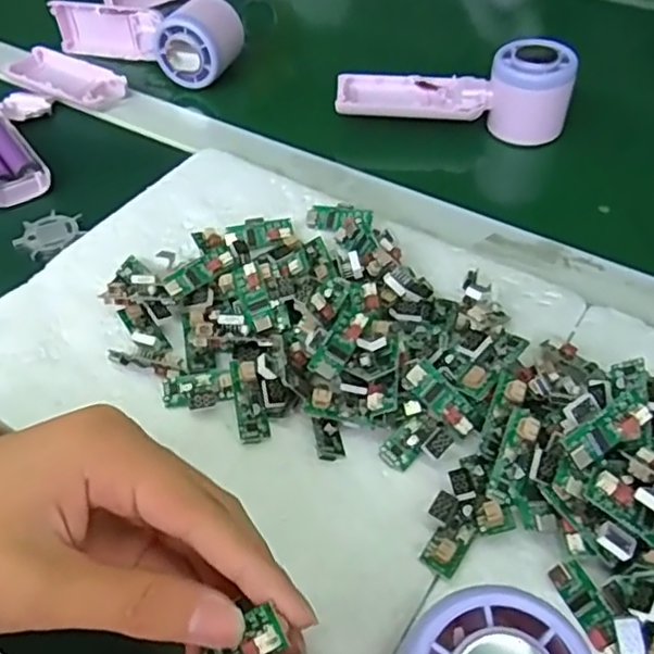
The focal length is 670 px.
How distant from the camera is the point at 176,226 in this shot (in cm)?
40.4

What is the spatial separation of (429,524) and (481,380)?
0.215 ft

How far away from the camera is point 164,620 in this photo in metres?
0.208

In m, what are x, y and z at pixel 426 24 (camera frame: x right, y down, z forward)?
(0.129, -0.391, 0.868)

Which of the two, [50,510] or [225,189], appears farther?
[225,189]

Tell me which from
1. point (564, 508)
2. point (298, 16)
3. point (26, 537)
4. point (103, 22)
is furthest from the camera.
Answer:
point (298, 16)

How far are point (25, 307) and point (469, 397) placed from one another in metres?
0.239

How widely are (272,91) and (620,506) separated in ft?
2.956

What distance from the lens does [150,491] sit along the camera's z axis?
0.692ft

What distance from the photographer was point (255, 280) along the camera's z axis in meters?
0.337

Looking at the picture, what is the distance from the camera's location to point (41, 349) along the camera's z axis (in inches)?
13.76

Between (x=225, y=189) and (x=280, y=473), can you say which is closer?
(x=280, y=473)

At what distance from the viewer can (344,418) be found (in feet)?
0.986

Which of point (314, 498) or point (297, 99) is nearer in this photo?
point (314, 498)

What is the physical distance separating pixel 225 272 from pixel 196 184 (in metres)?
0.115

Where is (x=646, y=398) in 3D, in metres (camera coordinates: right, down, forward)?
(0.132, 0.029, 0.277)

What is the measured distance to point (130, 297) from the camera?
13.71 inches

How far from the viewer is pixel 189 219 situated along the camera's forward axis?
0.411m

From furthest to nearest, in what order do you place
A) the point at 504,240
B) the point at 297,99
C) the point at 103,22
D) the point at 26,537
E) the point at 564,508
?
the point at 297,99 > the point at 103,22 > the point at 504,240 > the point at 564,508 > the point at 26,537

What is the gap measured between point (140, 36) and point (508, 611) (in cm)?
52.7

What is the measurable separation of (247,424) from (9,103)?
0.358 metres

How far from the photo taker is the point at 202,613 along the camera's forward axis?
0.210 m

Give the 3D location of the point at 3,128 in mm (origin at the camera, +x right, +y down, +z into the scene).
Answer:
(-232, -142, 482)
